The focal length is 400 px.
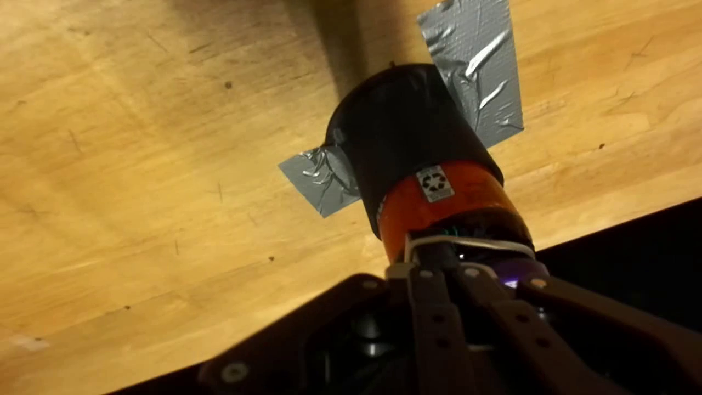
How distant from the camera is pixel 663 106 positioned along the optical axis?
31.5cm

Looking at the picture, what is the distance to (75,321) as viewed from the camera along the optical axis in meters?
0.34

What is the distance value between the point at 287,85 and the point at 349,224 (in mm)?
141

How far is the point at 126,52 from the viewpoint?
0.19m

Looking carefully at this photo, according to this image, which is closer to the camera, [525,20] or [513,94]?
[525,20]

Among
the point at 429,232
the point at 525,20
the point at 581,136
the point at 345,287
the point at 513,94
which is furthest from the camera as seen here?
the point at 581,136

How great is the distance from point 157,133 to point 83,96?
1.51 inches

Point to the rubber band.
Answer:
(485, 242)

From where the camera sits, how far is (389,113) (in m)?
0.22

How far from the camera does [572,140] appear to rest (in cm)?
31.9

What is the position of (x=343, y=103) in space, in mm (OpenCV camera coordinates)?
(-6, -57, 241)

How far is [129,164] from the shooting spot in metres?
0.24

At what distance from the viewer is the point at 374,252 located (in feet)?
1.22

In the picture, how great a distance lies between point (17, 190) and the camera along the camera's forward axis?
23.7 centimetres

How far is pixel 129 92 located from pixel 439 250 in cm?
17.6

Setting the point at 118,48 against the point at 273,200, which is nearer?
the point at 118,48

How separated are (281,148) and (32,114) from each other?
0.13m

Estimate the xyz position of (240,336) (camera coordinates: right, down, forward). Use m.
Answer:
(-0.120, 0.146, 0.430)

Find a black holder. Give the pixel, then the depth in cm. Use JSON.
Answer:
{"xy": [406, 120], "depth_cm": 21.7}
